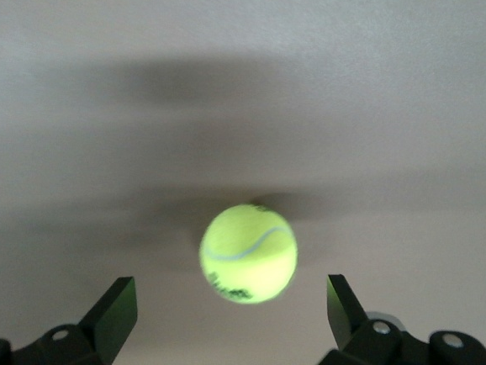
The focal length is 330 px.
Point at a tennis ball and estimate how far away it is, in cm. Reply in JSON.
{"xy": [248, 253], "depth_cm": 20.4}
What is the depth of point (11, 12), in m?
0.21
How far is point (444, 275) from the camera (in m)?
0.28
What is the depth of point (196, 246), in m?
0.27
